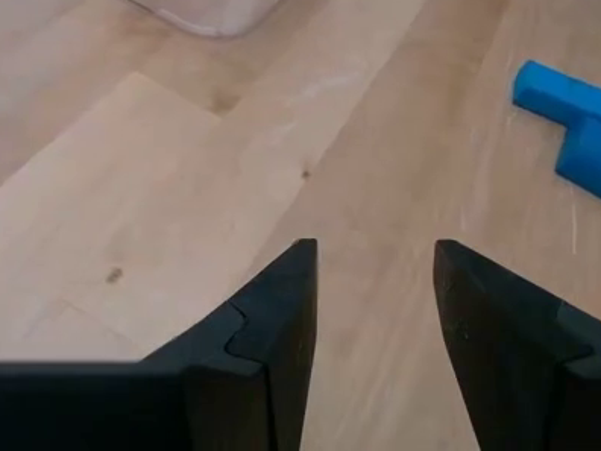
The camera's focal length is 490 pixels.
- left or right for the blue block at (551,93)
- Right, as far as I can tell.
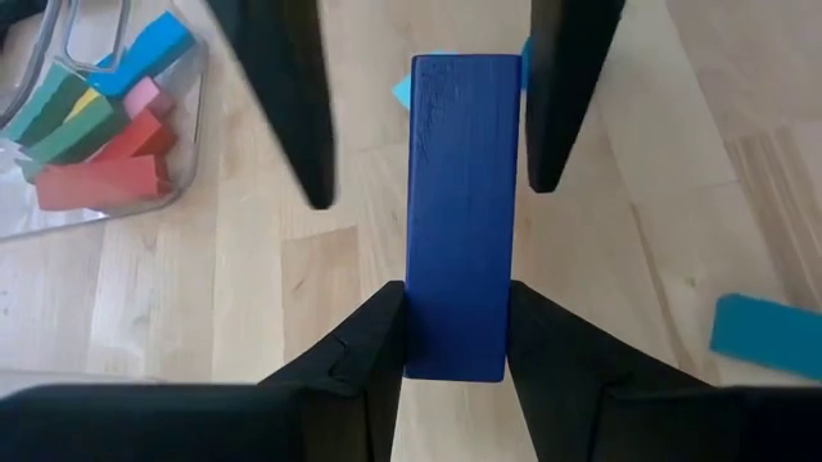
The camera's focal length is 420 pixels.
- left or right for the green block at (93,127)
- Left, as far as I can tell.
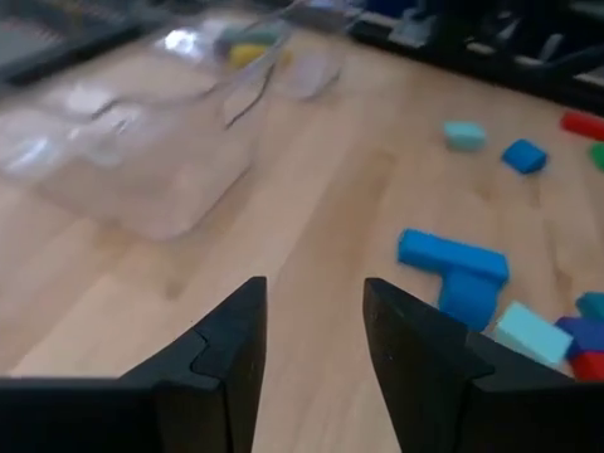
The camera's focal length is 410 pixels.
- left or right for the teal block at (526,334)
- Right, as far as I can tell.
